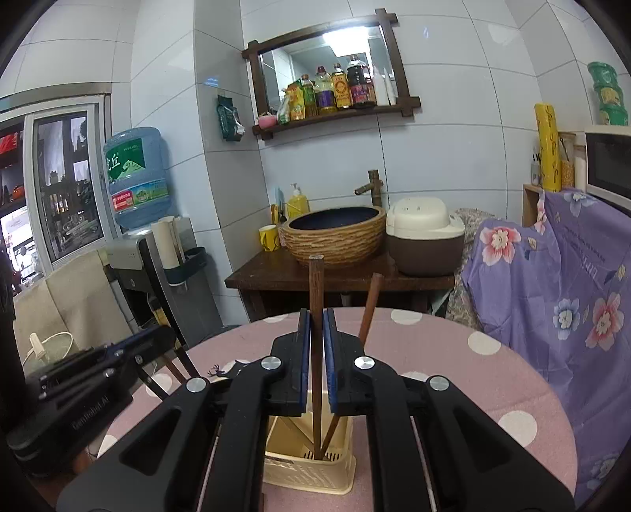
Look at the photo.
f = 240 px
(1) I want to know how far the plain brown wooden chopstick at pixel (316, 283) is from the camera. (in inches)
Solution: 4.7 in
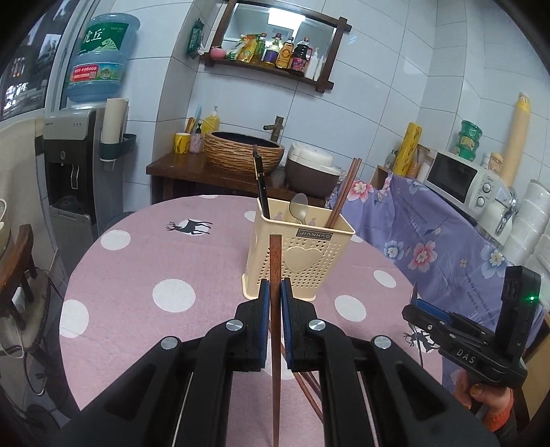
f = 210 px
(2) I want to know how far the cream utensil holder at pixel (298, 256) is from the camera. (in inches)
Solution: 11.7 in
